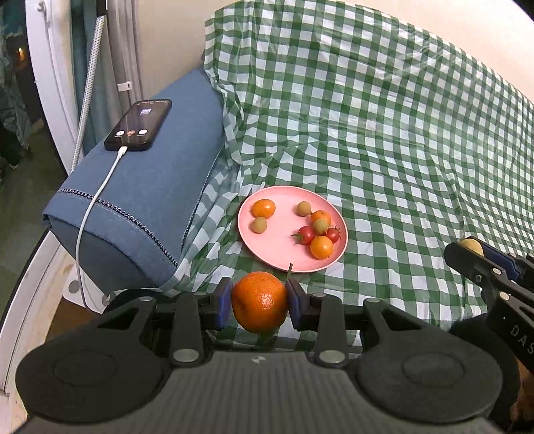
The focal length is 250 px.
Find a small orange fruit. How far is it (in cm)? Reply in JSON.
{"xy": [258, 295], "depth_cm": 12.4}
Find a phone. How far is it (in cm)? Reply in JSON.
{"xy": [136, 131], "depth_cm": 32.1}
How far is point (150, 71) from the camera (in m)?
0.851
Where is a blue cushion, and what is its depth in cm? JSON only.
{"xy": [134, 235], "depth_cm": 25.1}
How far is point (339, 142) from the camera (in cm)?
67.0
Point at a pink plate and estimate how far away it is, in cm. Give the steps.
Location: (275, 246)
Edges: (239, 211), (346, 247)
Apparent size = √((346 − 239)² + (247 − 211)²) = 113 px
Actual size ≈ 19.9 cm
Distance = focal length × actual size ÷ apparent size = 250 × 19.9 ÷ 113 = 44.0 cm
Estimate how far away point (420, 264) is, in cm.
42.2
